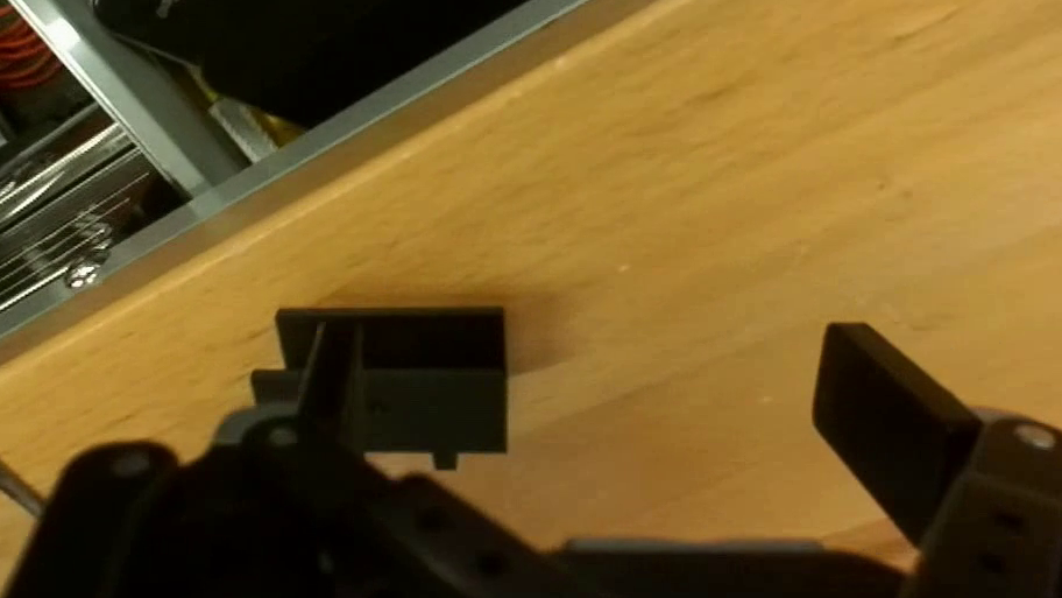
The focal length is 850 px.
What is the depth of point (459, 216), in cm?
26.1
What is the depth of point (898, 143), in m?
0.237
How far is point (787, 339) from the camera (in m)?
0.274
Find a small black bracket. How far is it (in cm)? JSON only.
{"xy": [395, 372], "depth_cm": 25.4}
